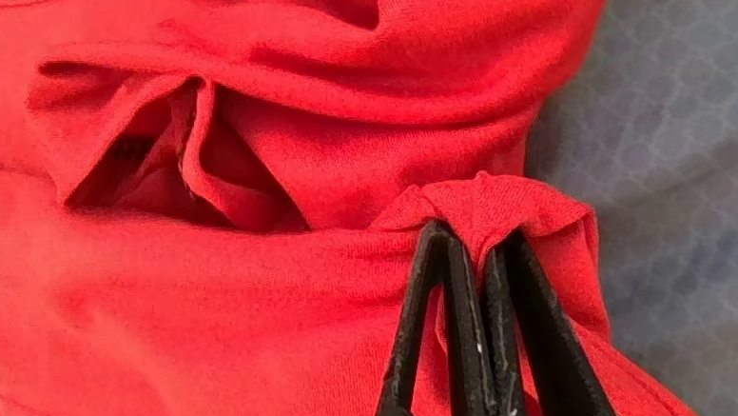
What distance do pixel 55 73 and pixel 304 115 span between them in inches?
2.50

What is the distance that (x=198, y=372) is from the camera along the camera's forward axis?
148 mm

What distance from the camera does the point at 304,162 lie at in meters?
0.139

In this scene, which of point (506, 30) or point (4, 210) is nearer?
point (506, 30)

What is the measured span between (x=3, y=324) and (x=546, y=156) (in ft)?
0.513

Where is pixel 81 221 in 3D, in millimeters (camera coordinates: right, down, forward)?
(-73, 4, 162)

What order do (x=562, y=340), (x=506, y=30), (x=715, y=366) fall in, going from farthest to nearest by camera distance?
(x=715, y=366), (x=506, y=30), (x=562, y=340)

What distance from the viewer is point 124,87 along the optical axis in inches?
6.06

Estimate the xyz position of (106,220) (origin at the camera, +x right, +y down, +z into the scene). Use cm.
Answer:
(-6.6, 0.3, 16.0)

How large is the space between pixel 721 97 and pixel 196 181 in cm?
12.7

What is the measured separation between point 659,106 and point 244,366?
4.68 inches

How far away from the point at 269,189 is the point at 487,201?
5.9 cm

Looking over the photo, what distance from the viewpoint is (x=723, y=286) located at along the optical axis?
145mm

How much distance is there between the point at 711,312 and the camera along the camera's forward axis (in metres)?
0.146

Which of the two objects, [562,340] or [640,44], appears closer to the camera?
[562,340]

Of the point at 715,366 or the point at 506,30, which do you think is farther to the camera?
the point at 715,366

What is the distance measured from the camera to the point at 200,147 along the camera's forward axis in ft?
0.479

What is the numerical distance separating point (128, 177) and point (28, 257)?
0.035 metres

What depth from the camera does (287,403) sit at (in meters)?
0.140

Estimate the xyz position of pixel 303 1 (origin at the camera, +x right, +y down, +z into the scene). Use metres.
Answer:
(-0.015, -0.048, 0.147)

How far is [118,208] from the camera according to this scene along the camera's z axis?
0.165 metres

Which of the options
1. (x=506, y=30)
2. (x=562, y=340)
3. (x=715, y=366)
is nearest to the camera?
(x=562, y=340)

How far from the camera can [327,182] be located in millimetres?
137
